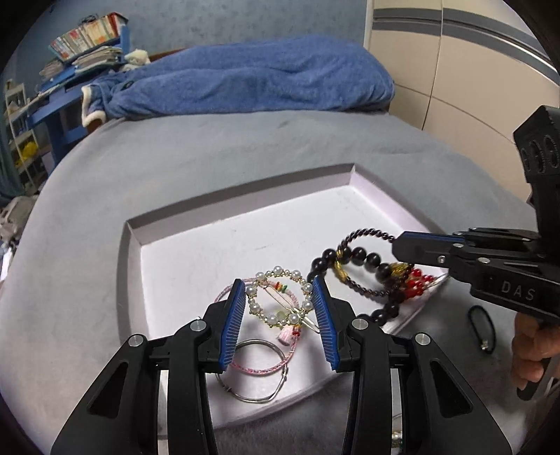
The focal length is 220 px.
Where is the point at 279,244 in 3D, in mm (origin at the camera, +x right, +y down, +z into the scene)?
(0, 13, 210)

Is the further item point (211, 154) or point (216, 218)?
point (211, 154)

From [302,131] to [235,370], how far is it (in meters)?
0.515

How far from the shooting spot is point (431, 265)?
0.111 meters

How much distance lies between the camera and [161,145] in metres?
0.418

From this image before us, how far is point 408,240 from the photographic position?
127mm

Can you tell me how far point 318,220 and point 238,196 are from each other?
0.092 meters

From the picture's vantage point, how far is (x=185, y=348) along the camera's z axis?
63 mm

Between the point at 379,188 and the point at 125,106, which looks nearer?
the point at 379,188

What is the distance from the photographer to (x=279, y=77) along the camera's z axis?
2.389 feet

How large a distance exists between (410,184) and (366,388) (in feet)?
1.242

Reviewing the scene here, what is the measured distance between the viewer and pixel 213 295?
0.165 meters

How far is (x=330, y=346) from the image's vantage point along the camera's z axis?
73 mm

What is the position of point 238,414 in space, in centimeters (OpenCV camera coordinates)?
(-2.7, 11.7, 9.8)

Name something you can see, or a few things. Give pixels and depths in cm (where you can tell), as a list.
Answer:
- blue blanket (252, 81): 69.0 cm
- shallow white tray (224, 241): 20.9 cm
- pearl ring hair clip (280, 298)
- large black bead bracelet (354, 259)
- pink cord bracelet (260, 370)
- silver wire hoop (252, 395)

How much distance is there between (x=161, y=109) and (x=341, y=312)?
883 mm

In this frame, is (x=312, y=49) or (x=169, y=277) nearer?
(x=169, y=277)

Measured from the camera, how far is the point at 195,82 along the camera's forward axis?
2.142ft
